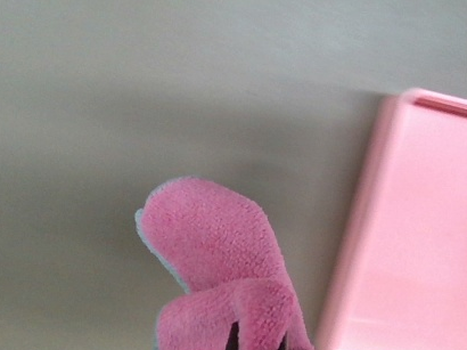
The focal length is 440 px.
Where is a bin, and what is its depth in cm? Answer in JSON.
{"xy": [457, 251], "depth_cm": 49.0}
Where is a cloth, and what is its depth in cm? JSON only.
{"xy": [222, 291], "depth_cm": 16.0}
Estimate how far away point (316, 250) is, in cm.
48.5
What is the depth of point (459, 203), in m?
0.476
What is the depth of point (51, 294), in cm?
49.4
